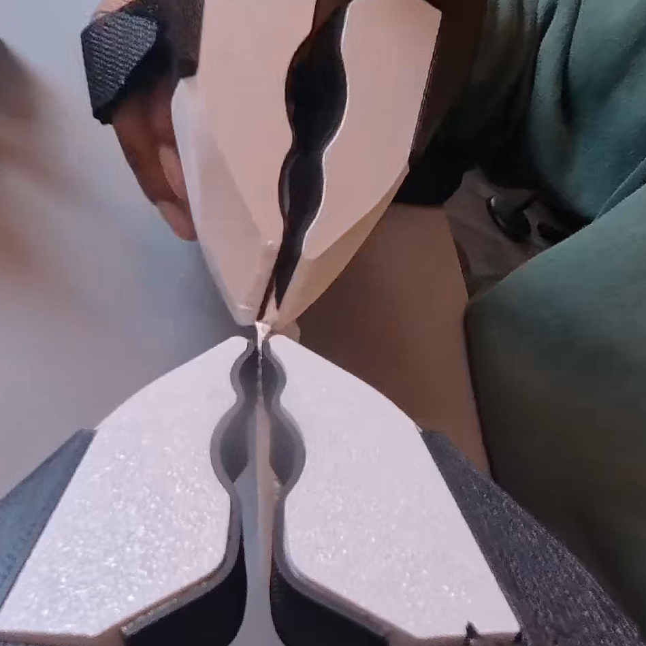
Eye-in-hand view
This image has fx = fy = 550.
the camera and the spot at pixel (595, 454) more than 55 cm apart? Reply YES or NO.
NO
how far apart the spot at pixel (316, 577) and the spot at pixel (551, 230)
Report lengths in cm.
244.2 cm
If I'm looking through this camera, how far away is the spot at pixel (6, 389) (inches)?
5.9 in
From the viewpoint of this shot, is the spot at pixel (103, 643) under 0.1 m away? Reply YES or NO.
YES
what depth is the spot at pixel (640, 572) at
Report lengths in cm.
21.1 cm
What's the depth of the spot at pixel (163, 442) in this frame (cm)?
8.8 cm
